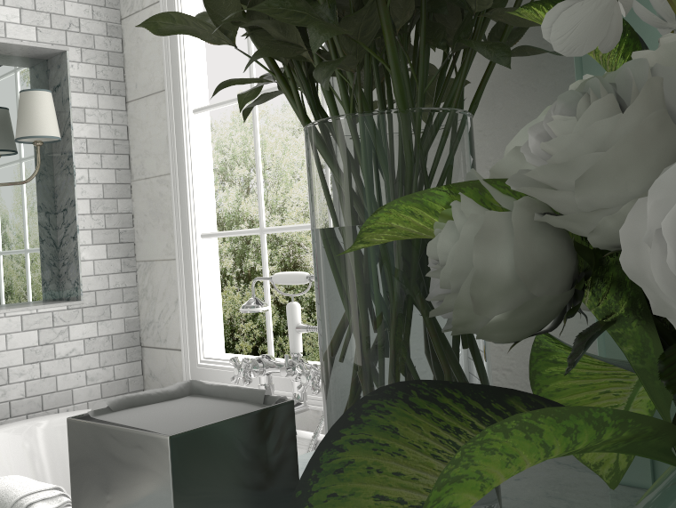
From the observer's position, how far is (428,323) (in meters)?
0.55

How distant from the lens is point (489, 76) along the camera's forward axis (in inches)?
23.5

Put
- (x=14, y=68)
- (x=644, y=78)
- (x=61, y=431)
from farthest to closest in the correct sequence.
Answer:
(x=14, y=68)
(x=61, y=431)
(x=644, y=78)

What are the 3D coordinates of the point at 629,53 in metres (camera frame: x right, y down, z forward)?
(0.15, -0.10, 0.39)

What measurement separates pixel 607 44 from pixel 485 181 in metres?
0.09

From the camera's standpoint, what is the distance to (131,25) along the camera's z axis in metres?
3.50

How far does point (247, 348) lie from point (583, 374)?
10854mm

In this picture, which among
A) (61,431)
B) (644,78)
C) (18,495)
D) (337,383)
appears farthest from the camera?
(61,431)

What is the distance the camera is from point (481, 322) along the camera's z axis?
1.23ft

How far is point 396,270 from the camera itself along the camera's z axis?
544mm

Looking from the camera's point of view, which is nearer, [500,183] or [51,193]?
[500,183]

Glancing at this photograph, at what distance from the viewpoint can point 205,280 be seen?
10.7ft

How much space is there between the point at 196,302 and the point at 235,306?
322 inches

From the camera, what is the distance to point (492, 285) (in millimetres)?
357

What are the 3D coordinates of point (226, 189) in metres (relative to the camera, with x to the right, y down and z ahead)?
(-1.62, -0.93, 11.36)

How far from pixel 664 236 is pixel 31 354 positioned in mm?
3277

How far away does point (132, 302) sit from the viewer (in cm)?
357

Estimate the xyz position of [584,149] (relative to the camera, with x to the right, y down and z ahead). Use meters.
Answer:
(0.10, -0.04, 0.33)

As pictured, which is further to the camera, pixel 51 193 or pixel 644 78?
pixel 51 193

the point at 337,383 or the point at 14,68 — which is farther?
the point at 14,68

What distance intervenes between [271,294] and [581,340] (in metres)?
10.4

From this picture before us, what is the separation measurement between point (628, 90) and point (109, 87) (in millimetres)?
3429

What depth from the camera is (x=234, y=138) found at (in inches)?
439
